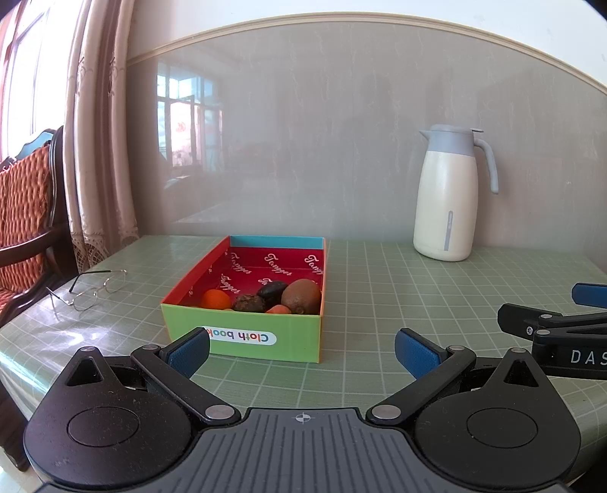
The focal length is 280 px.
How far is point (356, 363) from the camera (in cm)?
27.4
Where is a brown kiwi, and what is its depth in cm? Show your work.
Location: (302, 297)
Edge pixels: (282, 296), (321, 297)
Size in pixels = sqrt((321 - 282)^2 + (297 - 296)^2) = 39 px
Real size: about 4.6 cm
Distance from the camera = focal length * real size / size in pixels = 280 * 4.6 / 39 = 33.0 cm
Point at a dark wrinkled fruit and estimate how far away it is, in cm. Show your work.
Location: (249, 303)
Edge pixels: (234, 302), (264, 304)
Size in pixels = sqrt((264 - 234)^2 + (304 - 302)^2) = 30 px
Real size: about 3.6 cm
Distance from the camera = focal length * real size / size in pixels = 280 * 3.6 / 30 = 33.6 cm
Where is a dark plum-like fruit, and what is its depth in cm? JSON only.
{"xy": [271, 290], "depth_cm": 35.5}
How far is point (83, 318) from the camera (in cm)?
31.8
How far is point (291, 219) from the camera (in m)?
0.67
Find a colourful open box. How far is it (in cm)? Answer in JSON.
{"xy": [243, 338], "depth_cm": 26.6}
